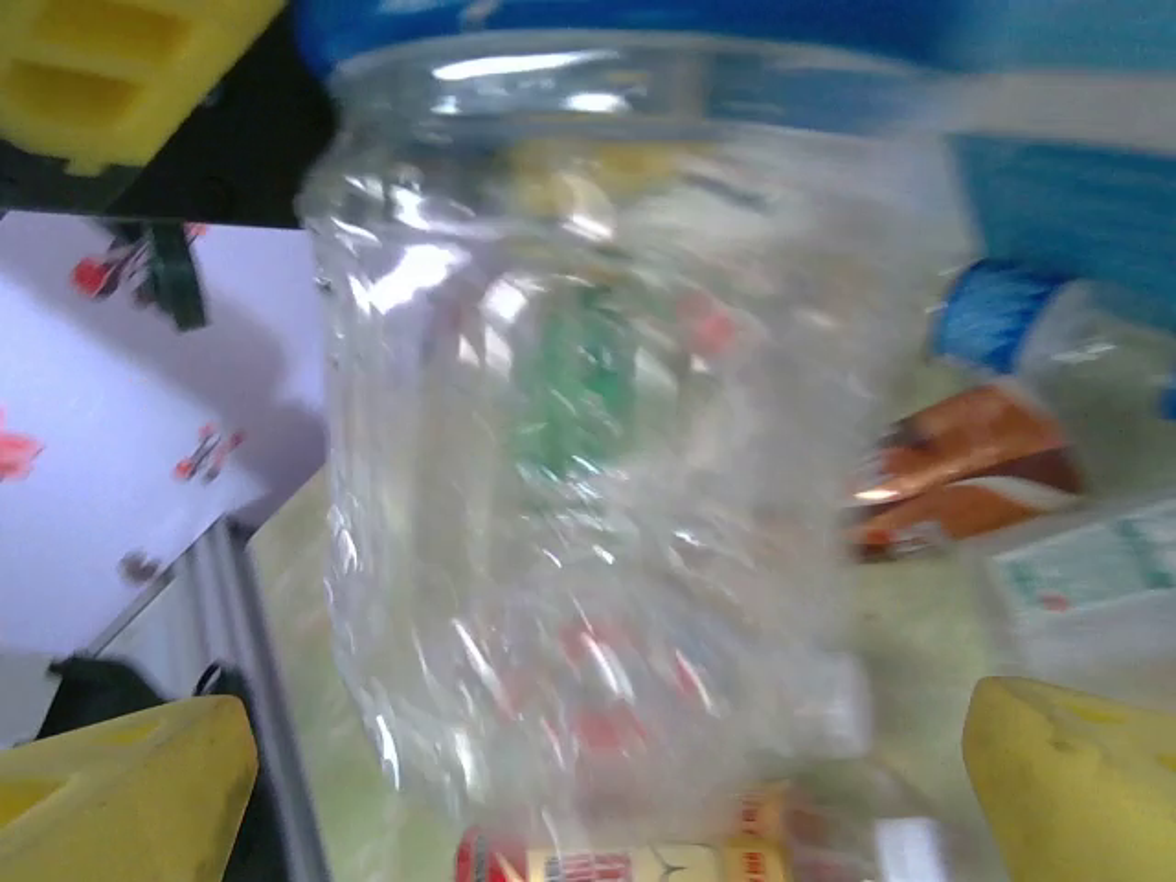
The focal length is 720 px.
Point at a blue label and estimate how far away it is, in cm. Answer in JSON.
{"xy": [998, 302], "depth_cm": 31.9}
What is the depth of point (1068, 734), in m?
0.07
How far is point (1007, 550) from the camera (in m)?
0.25
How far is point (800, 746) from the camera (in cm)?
28.2
